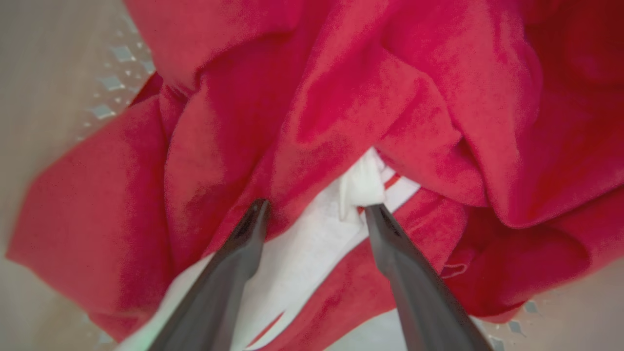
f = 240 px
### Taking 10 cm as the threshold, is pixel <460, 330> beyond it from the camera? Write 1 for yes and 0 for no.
0

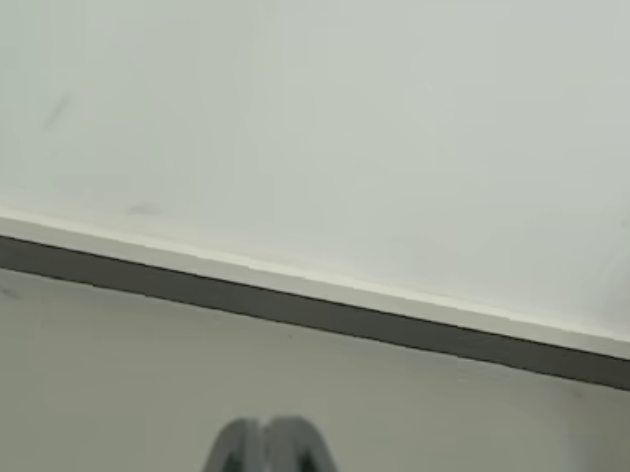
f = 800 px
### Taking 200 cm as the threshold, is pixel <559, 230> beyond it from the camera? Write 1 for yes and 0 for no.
0

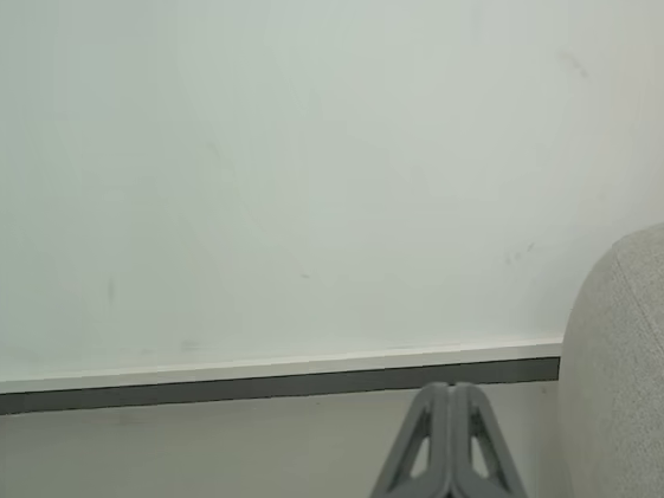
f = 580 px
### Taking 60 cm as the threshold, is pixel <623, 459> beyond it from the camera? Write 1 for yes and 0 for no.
0

